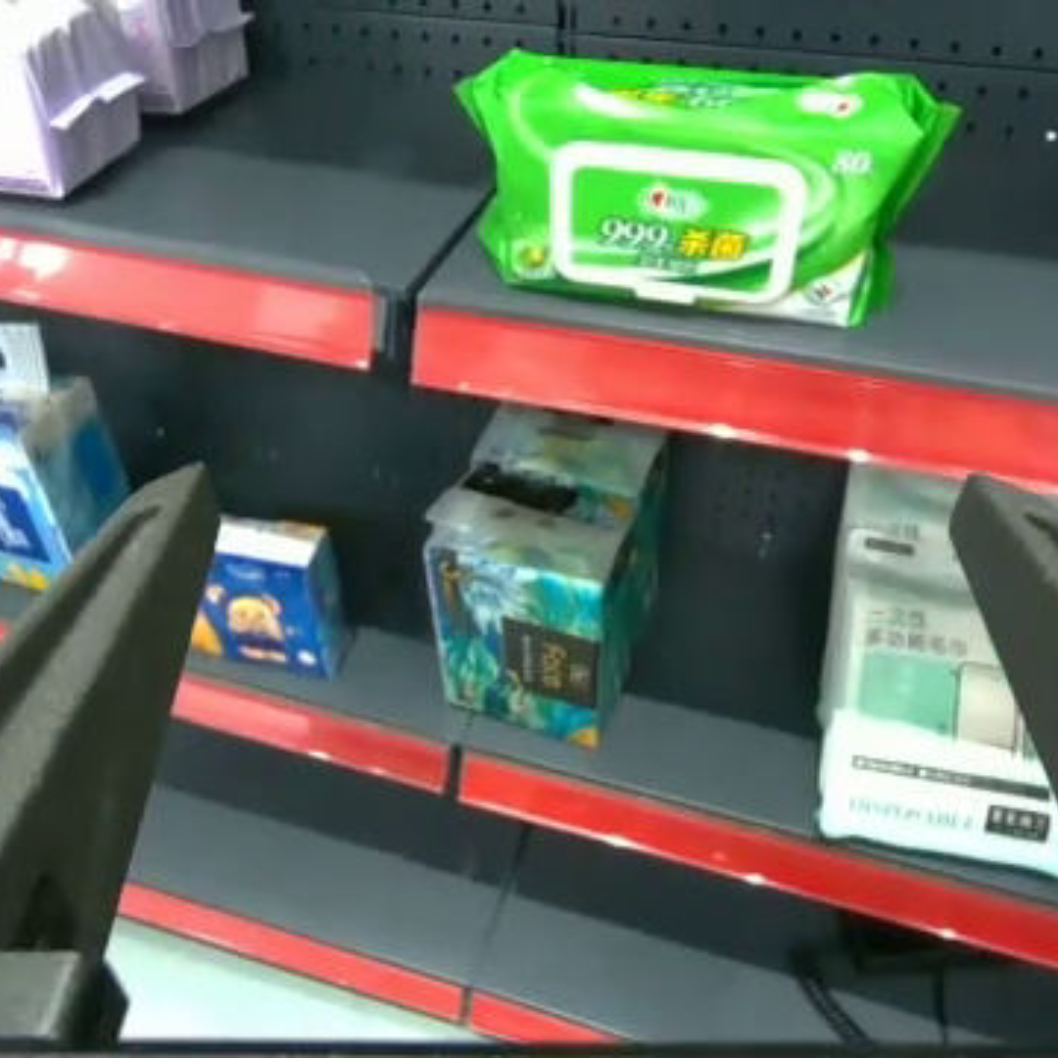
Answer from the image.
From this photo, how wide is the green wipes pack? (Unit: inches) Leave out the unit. 4.1
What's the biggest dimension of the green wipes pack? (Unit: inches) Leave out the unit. 7.3
